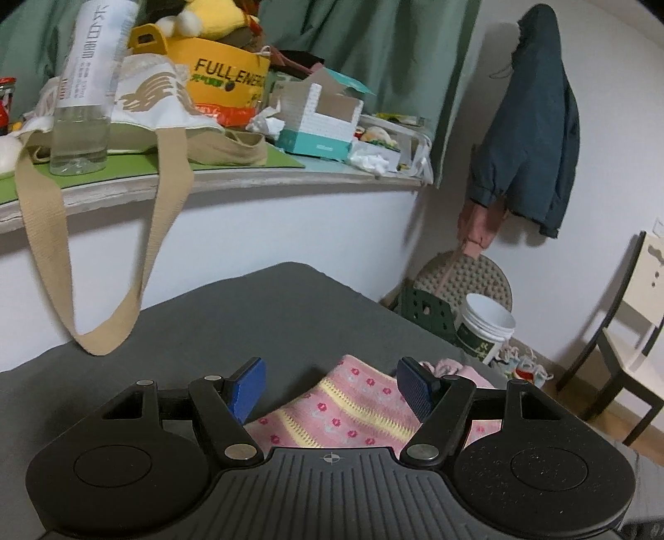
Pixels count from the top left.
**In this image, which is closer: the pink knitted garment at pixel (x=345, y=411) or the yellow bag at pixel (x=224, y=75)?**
The pink knitted garment.

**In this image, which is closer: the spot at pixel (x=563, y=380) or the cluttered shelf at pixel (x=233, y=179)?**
The cluttered shelf at pixel (x=233, y=179).

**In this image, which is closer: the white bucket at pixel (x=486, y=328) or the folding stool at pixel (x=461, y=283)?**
The white bucket.

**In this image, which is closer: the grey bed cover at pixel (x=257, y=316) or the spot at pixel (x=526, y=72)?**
The grey bed cover at pixel (x=257, y=316).

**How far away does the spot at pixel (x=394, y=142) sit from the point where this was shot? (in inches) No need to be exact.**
Approx. 34 in.

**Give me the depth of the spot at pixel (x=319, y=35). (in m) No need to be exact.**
Approx. 0.93 m.

